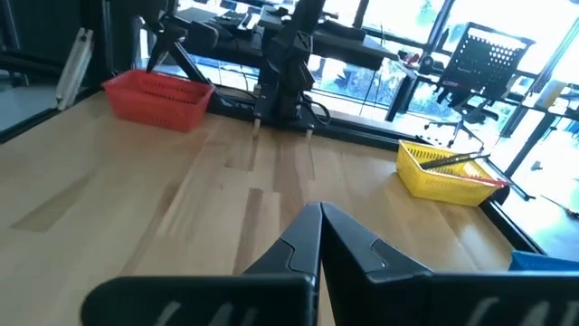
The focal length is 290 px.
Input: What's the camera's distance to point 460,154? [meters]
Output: ~0.55 m
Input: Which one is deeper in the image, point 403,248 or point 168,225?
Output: point 403,248
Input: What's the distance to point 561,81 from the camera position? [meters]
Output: ~2.19 m
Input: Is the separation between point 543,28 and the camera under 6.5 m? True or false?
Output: true
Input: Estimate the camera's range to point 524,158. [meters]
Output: ~2.82 m
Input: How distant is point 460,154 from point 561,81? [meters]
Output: ~2.43 m
